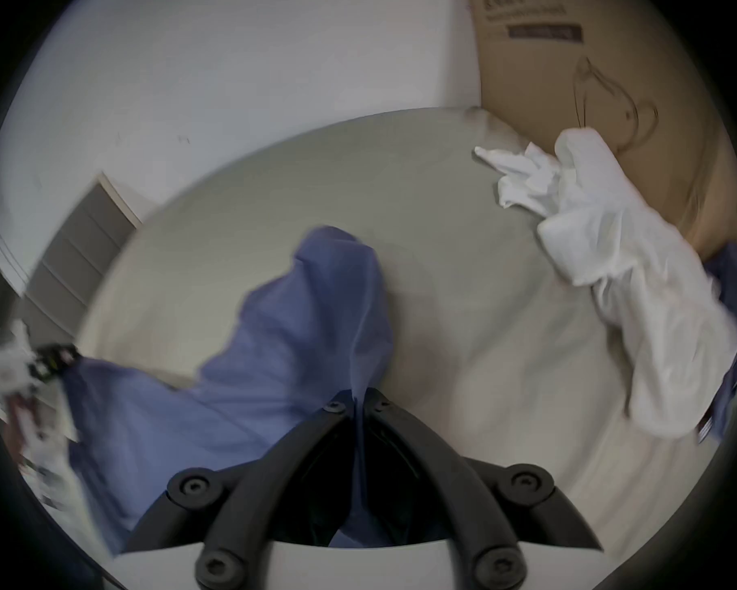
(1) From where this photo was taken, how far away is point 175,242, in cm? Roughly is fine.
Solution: It's roughly 32 centimetres from the lens.
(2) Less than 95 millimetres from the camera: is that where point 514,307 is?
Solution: no
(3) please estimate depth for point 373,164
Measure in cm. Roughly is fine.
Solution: Roughly 28 centimetres.
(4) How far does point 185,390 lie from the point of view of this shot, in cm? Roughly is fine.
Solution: Point 185,390 sits about 14 centimetres away.
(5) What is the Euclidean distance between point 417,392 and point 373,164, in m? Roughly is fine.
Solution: I get 0.28 metres.
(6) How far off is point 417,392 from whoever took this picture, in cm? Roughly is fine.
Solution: Somewhere near 12 centimetres.
